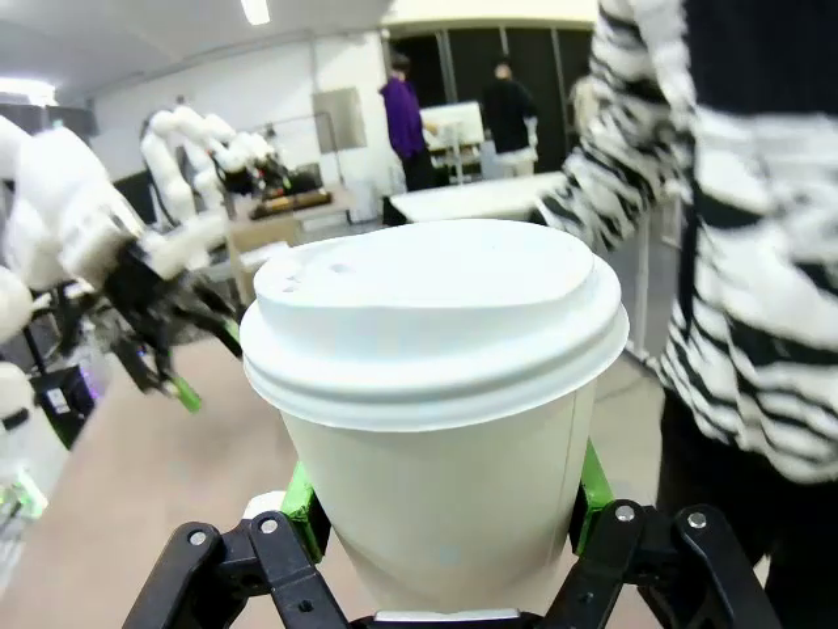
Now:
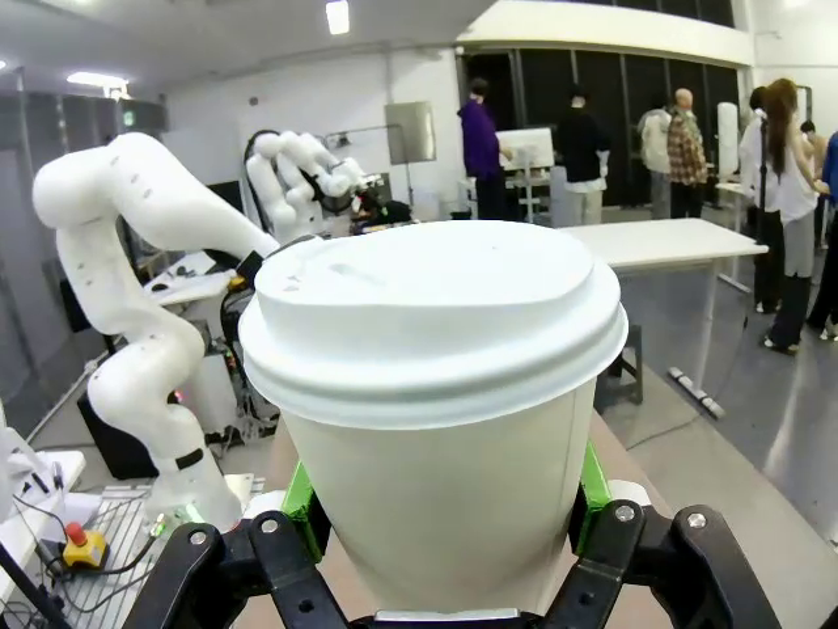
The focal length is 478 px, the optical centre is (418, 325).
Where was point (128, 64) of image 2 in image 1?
[50, 69]
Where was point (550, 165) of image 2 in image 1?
[480, 141]
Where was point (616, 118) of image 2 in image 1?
[549, 92]
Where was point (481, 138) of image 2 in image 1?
[404, 115]
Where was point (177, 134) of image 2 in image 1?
[103, 136]
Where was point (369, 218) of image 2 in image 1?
[276, 194]
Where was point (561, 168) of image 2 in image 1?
[490, 142]
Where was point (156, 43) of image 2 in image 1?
[75, 45]
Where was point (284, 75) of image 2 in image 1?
[209, 71]
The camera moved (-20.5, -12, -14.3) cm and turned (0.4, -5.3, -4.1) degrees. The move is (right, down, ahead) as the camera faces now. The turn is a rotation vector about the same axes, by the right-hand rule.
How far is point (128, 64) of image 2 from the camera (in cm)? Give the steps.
Match in image 1: (50, 69)
Lens distortion: too large to triangulate
Depth ≈ 349.6 cm
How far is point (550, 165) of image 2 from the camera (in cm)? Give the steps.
Match in image 1: (480, 141)
Lens distortion: too large to triangulate
Depth ≈ 485.9 cm
